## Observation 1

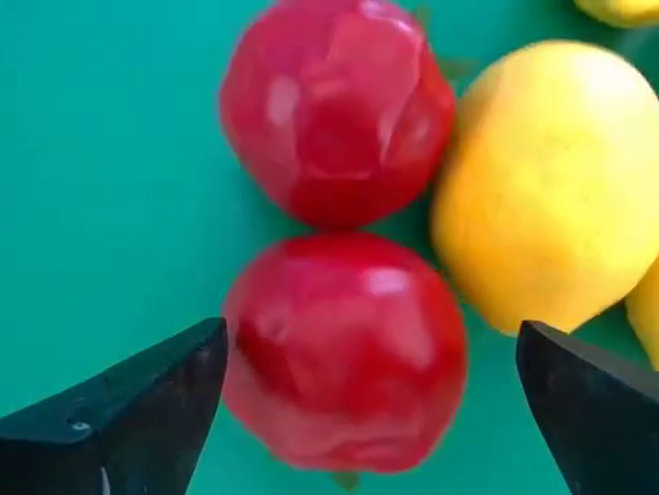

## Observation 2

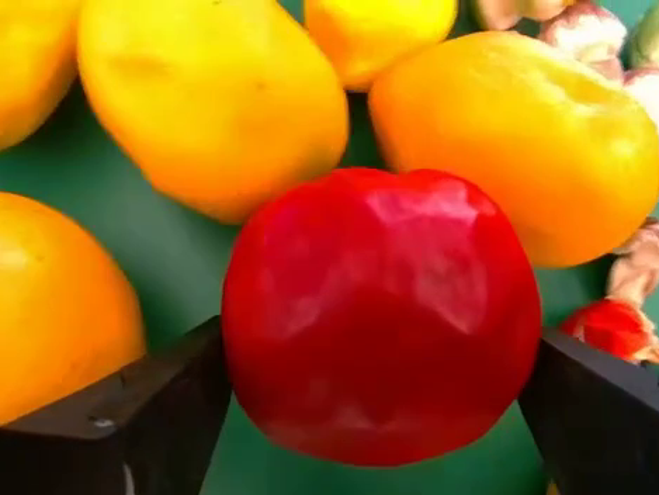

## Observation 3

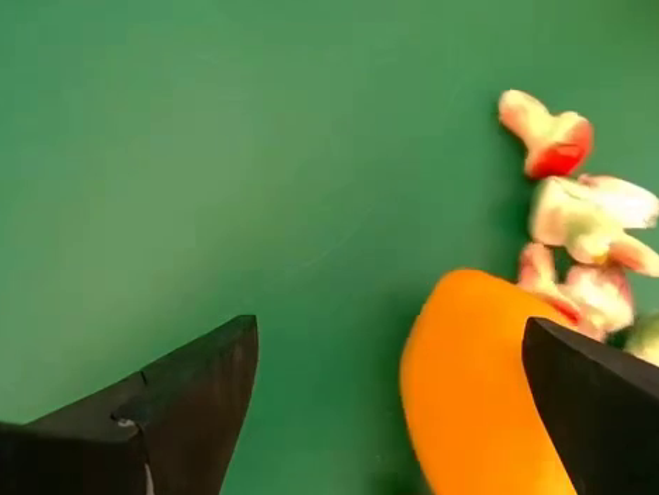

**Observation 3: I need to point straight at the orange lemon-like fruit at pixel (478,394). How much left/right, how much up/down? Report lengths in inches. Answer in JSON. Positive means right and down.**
{"right_in": 1.0, "down_in": 0.6}

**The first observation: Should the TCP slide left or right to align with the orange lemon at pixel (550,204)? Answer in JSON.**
{"answer": "right"}

